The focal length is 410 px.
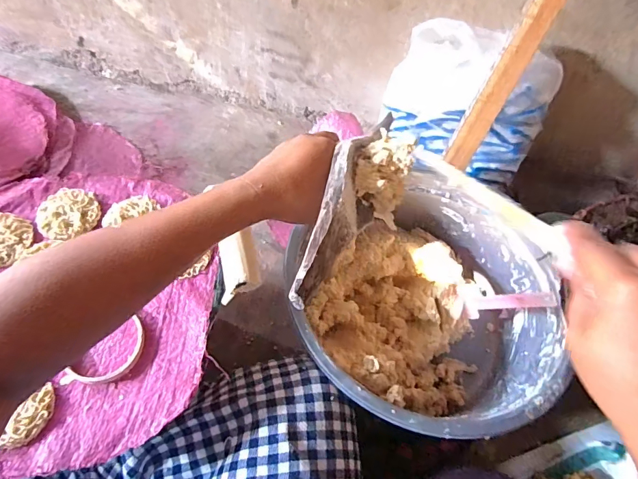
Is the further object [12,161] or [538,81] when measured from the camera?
[12,161]

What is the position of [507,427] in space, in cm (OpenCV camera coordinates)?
(21.8, 21.8, 48.0)

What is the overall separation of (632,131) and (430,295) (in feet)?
1.822

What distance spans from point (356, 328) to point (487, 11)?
0.576m

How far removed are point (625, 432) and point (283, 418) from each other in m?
0.335

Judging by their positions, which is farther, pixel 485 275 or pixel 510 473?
pixel 485 275

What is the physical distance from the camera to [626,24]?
0.696 metres

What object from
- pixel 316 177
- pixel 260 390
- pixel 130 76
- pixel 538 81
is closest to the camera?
pixel 316 177

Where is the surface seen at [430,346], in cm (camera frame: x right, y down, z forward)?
(17.2, 16.5, 63.5)

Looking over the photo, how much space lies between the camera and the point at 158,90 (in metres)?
0.998

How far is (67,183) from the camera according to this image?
560 millimetres

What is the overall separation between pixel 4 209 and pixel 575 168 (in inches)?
41.47

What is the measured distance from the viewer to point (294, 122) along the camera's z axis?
3.211 ft

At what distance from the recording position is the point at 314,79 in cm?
88.8

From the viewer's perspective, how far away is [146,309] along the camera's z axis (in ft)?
1.555

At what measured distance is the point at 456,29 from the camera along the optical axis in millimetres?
688

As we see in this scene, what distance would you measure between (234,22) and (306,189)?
2.221 feet

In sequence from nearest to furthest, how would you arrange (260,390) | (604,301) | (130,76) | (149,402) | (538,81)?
(604,301)
(149,402)
(260,390)
(538,81)
(130,76)

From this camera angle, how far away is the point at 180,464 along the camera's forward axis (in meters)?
0.467

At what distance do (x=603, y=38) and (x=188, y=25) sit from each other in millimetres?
787

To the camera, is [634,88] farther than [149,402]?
Yes

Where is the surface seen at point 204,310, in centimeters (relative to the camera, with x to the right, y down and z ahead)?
(-13.5, 8.3, 47.3)

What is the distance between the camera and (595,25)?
0.701m
